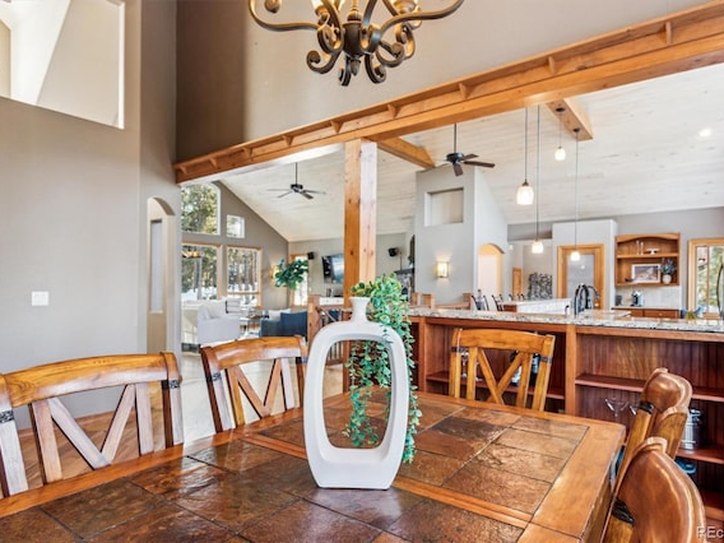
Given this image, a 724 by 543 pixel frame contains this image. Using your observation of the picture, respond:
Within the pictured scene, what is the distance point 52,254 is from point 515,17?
418 centimetres

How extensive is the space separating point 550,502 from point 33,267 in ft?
14.3

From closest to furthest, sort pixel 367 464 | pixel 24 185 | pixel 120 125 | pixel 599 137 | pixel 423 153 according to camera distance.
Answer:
1. pixel 367 464
2. pixel 24 185
3. pixel 120 125
4. pixel 599 137
5. pixel 423 153

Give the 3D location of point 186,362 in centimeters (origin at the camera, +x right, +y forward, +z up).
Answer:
(-279, 719, -145)

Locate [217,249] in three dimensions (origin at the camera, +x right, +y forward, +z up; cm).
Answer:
(-396, 1235, 61)

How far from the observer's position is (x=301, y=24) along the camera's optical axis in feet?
6.92

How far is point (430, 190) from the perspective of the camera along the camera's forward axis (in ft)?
27.9

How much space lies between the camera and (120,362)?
4.64 ft

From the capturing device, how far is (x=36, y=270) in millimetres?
3898

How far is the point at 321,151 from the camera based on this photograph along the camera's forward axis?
424 cm

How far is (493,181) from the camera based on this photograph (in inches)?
328

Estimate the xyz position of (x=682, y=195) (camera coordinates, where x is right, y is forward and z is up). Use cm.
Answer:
(556, 764, 132)

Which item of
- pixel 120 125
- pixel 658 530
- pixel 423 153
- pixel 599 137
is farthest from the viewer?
pixel 423 153

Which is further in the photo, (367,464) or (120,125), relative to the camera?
(120,125)

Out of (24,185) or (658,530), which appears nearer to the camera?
(658,530)

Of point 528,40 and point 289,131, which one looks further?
point 289,131

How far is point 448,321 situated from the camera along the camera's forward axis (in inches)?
127

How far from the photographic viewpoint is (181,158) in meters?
5.36

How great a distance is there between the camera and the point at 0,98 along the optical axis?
371 centimetres

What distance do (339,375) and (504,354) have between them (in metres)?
3.64

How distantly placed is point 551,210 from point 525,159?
1.81m

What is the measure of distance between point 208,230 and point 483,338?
11218 millimetres

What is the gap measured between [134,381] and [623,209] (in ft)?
29.7
